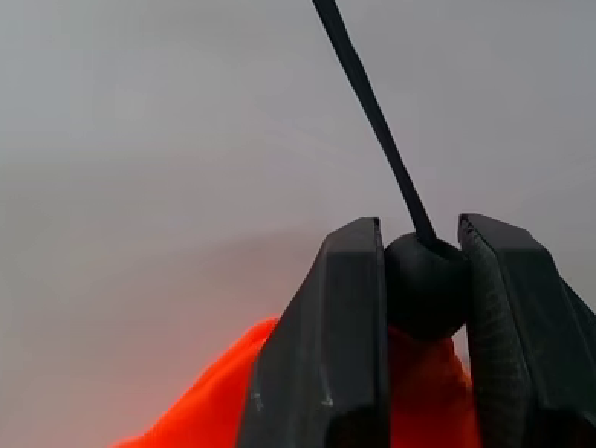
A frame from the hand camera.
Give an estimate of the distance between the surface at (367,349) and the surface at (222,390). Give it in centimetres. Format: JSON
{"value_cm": 4.9}
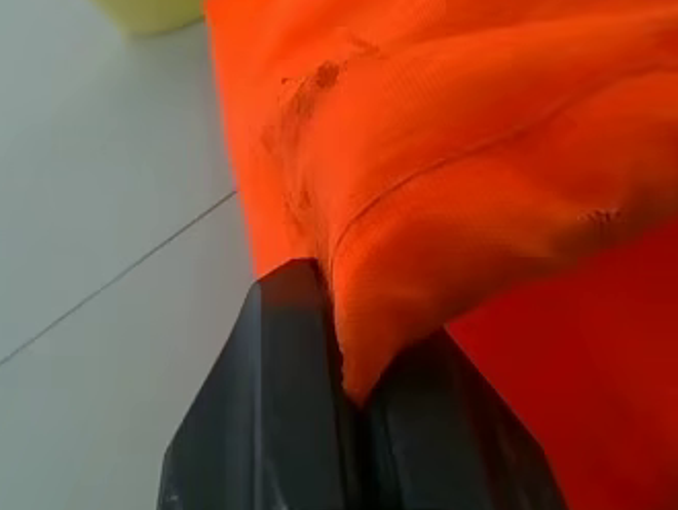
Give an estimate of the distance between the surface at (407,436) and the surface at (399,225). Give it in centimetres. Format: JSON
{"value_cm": 1.7}
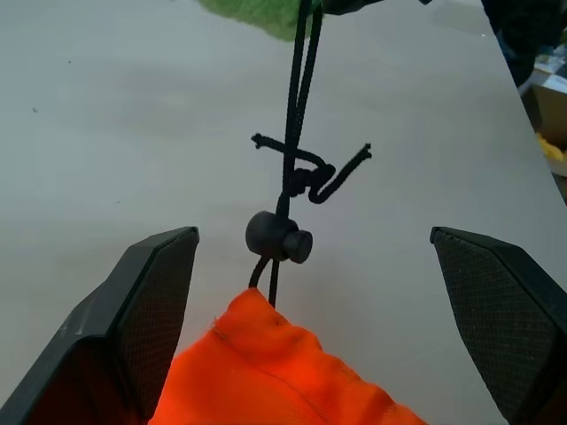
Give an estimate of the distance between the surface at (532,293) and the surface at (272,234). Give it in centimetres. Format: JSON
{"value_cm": 6.3}
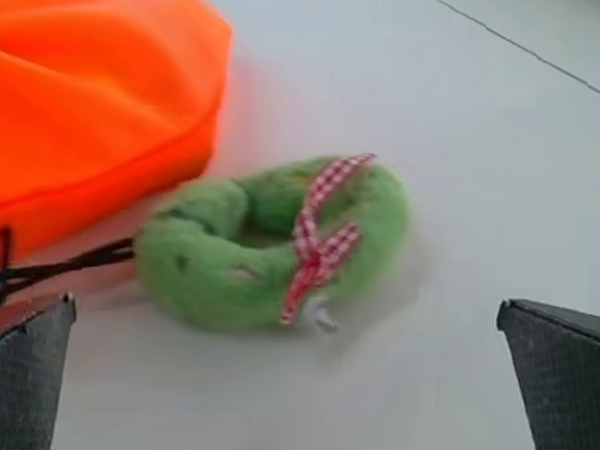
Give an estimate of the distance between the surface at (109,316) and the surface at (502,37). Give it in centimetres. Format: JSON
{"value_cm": 22.7}
